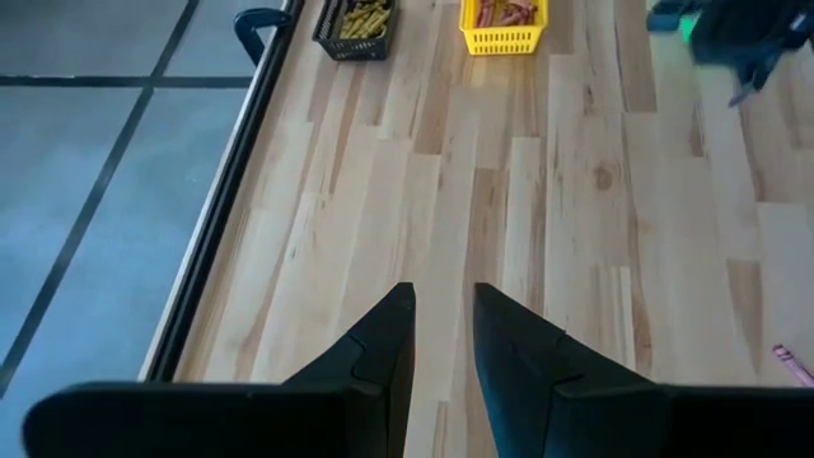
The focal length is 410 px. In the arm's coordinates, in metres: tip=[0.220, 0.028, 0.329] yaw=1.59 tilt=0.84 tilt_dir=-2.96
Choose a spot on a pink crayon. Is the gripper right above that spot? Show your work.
Pink crayon: at (790, 361)
Spot straight below the gripper: (483, 407)
Gap right in the image ≈ 0.284 m
Gap up in the image ≈ 0.036 m
Image right, in the arm's axes = (cos(yaw), sin(yaw)) = (cos(1.59), sin(1.59)) = (-0.019, 1.000)
Image up, in the arm's axes = (-sin(yaw), cos(yaw)) = (-1.000, -0.019)
Move = gap right · image right + gap up · image up = 0.284 · (-0.019, 1.000) + 0.036 · (-1.000, -0.019) = (-0.041, 0.283) m
New position = tip + move = (0.220, 0.028) + (-0.041, 0.283) = (0.179, 0.311) m
Length of the move = √((-0.041)² + 0.283²) = 0.286 m
Lined up (within 0.02 m)? 0.286 ≥ 0.02, so no
